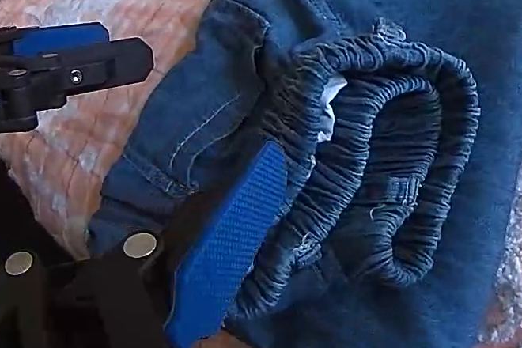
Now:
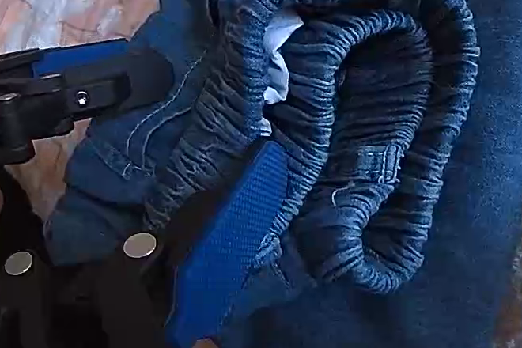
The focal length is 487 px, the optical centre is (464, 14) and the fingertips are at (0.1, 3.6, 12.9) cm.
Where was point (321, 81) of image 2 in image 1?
[362, 125]
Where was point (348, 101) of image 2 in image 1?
[374, 142]
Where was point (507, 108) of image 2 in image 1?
[498, 154]
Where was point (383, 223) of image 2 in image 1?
[402, 236]
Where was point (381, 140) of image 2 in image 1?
[404, 173]
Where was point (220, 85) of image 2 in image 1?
[277, 125]
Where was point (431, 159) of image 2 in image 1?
[442, 189]
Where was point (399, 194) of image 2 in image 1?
[416, 214]
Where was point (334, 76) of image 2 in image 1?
[371, 123]
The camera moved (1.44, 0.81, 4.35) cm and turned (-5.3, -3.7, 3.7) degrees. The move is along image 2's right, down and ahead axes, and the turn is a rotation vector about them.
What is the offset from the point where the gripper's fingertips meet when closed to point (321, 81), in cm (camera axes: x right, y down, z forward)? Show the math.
Same point in image 1: (362, 125)
Lens distortion: small
Corrected for the turn = (362, 125) rotated by (5.3, 3.7, -3.7) degrees = (402, 83)
Shift in x = 402 - 321 = 81 px
Pixels from centre = 402 - 464 = -62 px
Depth = (focal length * move right - pixels from centre * move ahead) / shift = (487 * 1.44 - (-62) * 4.35) / 81 = (701.28 - (-269.7)) / 81 = 970.98 / 81 = 12.0 cm
Right of the camera ~ -3.7 cm
Down from the camera ~ 1.7 cm
From the fingertips = (right, down, depth) - fingertips = (-3.7, 1.7, 12.0) - (0.1, 3.6, 12.9) = (-3.8, -1.9, -0.9) cm
Would closing now pinch that exact spot? no
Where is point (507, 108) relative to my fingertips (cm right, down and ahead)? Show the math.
Same point in image 1: (498, 154)
Lens distortion: small
Corrected for the turn = (498, 154) rotated by (5.3, 3.7, -3.7) degrees = (536, 104)
Shift in x = 536 - 507 = 29 px
Pixels from centre = 536 - 464 = 72 px
Depth = (focal length * move right - pixels from centre * move ahead) / shift = (487 * 1.44 - 72 * 4.35) / 29 = (701.28 - 313.2) / 29 = 388.08 / 29 = 13.4 cm
Right of the camera = (x - centre x) * depth / focal length = (507 - 464) * 13.4 / 487 = 1.2 cm
Down from the camera = (y - centre y) * depth / focal length = (108 - 14) * 13.4 / 487 = 2.6 cm
From the fingertips = (right, down, depth) - fingertips = (1.2, 2.6, 13.4) - (0.1, 3.6, 12.9) = (1.1, -1.0, 0.5) cm
Would closing now pinch that exact spot? maybe
